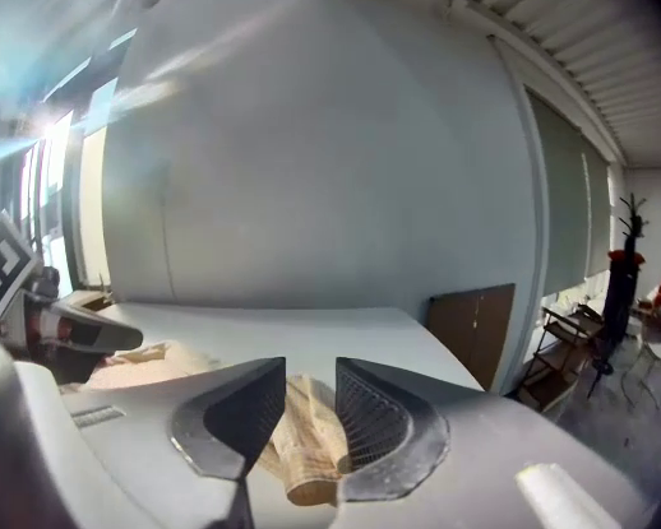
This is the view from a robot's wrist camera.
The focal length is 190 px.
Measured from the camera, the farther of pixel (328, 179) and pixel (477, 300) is pixel (477, 300).
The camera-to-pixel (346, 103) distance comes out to 24.5 inches.
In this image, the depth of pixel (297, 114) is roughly 23.8 inches.
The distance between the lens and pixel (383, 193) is 27.2 inches.
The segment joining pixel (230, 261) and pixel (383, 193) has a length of 24.6 inches.
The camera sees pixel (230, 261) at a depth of 25.8 inches.
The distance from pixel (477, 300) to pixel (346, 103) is 40.3 inches.
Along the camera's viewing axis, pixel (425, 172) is 27.7 inches out.
